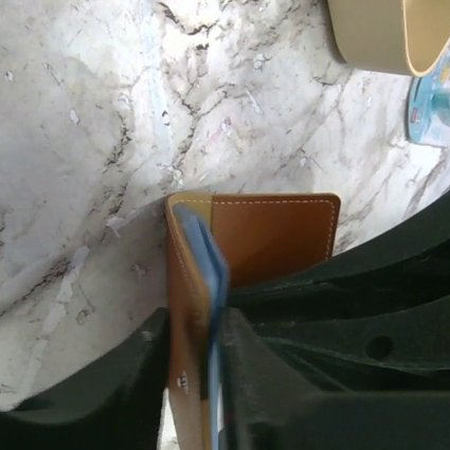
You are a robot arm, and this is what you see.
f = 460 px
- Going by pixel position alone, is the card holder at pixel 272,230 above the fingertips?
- Yes.
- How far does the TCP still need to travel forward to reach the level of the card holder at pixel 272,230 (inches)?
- About 2.3 inches.
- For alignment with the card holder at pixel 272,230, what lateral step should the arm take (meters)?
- Right: 0.032 meters.
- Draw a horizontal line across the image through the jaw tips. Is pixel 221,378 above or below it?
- Below.
